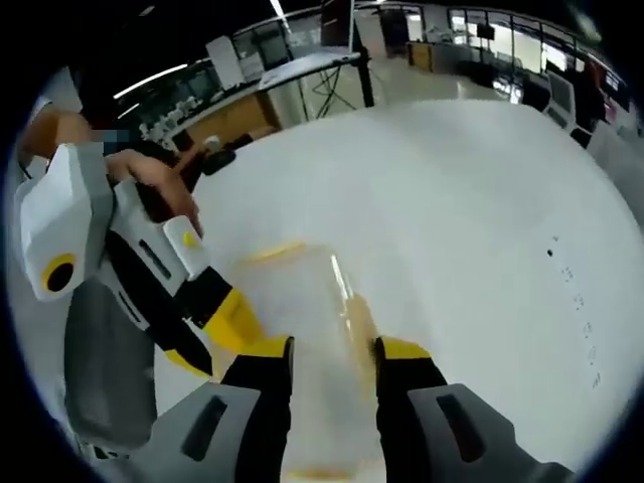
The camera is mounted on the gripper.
depth difference (the spot at (327, 144) farther than the spot at (288, 234)) ... 11.4 cm.
lens-to-spot at (255, 118) distance ... 156.4 cm.
camera-to-spot at (285, 88) distance ... 167.3 cm.
